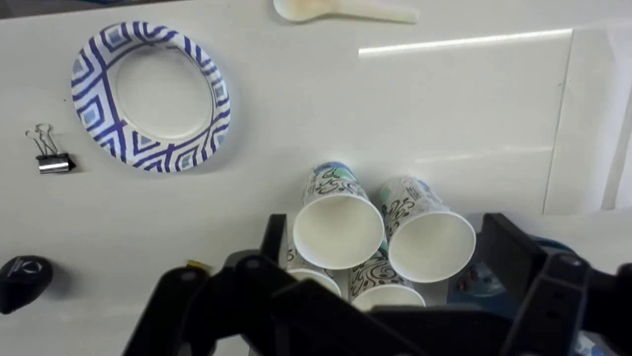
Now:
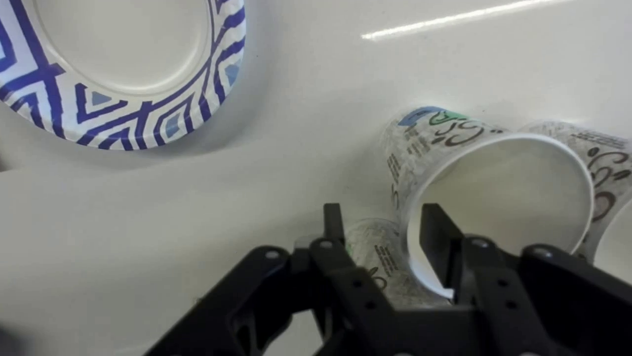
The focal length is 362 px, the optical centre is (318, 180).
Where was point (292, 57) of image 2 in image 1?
[256, 127]
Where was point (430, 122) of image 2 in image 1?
[323, 176]
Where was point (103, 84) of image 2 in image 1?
[148, 133]
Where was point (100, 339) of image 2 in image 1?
[124, 281]
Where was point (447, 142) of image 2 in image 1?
[319, 191]
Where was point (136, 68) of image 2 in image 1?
[167, 125]
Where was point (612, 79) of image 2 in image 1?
[442, 155]
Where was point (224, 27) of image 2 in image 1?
[218, 116]
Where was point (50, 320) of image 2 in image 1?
[93, 266]
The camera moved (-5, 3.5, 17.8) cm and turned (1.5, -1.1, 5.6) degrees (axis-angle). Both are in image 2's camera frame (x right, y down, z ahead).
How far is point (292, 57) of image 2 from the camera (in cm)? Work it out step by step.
In image 1: (256, 127)
Lens distortion: small
Corrected for the turn = (256, 127) rotated by (-1.5, 1.1, -5.6) degrees = (259, 143)
Disparity in y = 143 - 57 = 86 px
Pixels from centre = 143 - 180 = -37 px
Depth = (focal length × move down - pixels from centre × move ahead) / disparity = (362 × 3.5 - (-37) × 17.8) / 86 = (1267 - (-658.6)) / 86 = 1925.6 / 86 = 22.4 cm
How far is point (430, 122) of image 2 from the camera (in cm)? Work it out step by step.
In image 1: (323, 176)
Lens distortion: small
Corrected for the turn = (323, 176) rotated by (-1.5, 1.1, -5.6) degrees = (330, 185)
Disparity in x = 330 - 430 = -100 px
Pixels from centre = 330 - 318 = 12 px
Depth = (focal length × move right - pixels from centre × move ahead) / disparity = (362 × (-5) - 12 × 17.8) / (-100) = (-1810 - 213.6) / (-100) = -2023.6 / (-100) = 20.2 cm
